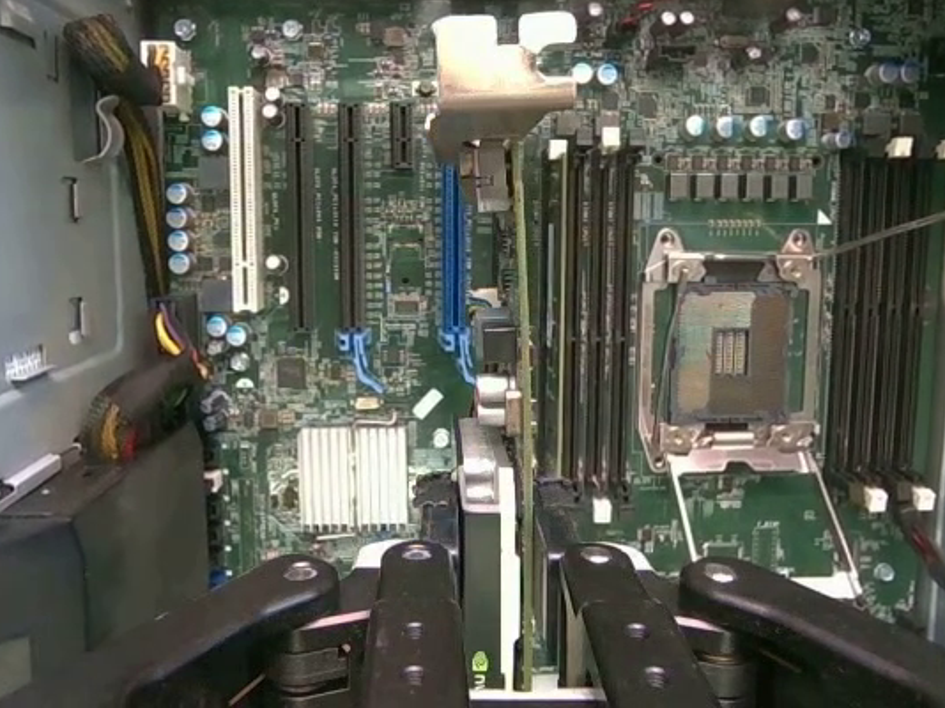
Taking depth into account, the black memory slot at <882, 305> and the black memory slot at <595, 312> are 121 mm apart.
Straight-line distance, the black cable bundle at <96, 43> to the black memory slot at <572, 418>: 217 mm.
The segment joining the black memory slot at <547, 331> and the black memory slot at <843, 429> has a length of 134 mm.
